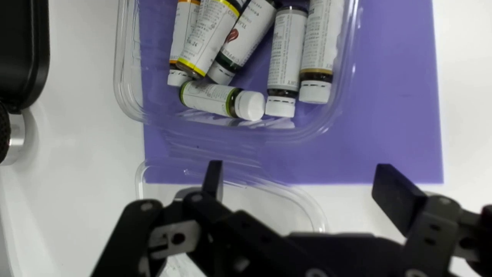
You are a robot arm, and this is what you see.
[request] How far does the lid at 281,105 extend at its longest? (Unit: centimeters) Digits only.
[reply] 2.1
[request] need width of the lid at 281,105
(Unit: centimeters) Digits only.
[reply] 1.4
